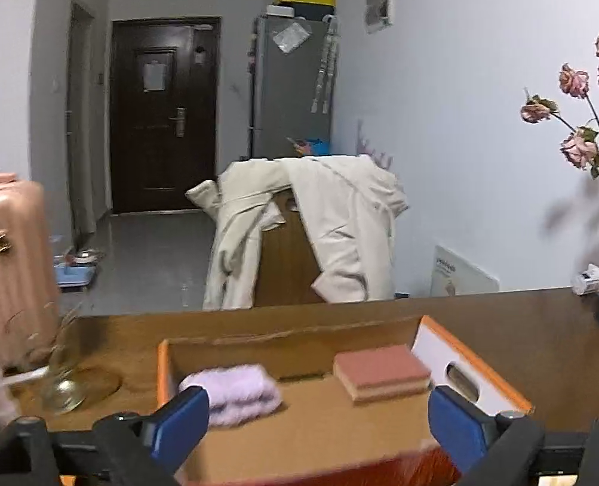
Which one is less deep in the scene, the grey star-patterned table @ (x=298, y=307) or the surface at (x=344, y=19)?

Not in the image.

What distance separates the brown wooden table @ (x=591, y=363) from the camera, in cm?

56.0

Where in the image do you see the cardboard box, and how far from the camera (in cm)?

(x=478, y=363), 44.4 centimeters

